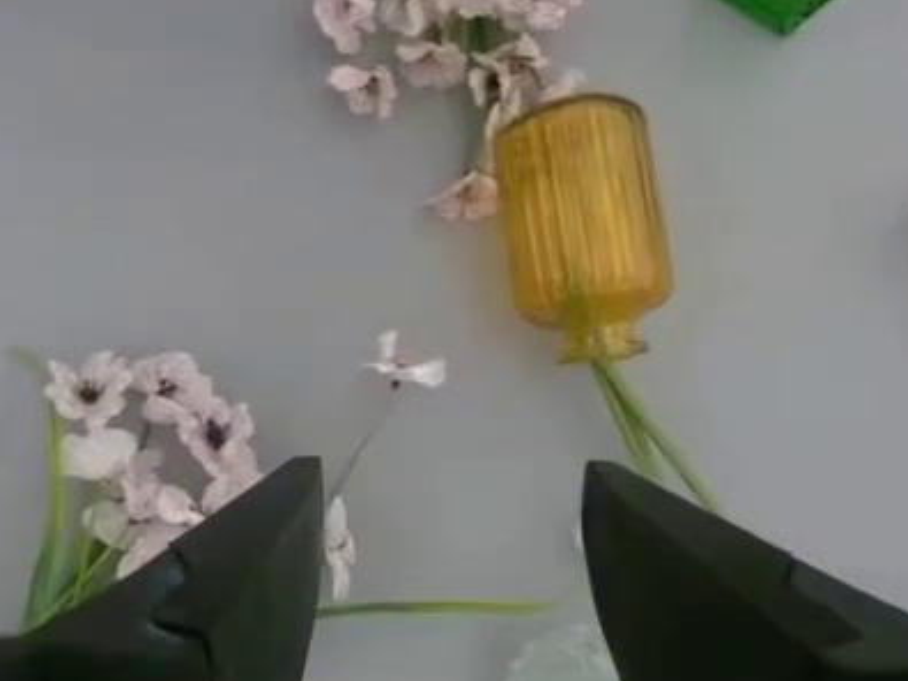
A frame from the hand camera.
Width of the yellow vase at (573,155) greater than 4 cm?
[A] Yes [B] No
A
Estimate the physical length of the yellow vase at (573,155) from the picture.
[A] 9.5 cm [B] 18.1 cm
A
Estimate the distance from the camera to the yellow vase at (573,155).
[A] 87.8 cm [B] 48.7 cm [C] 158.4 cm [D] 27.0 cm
D
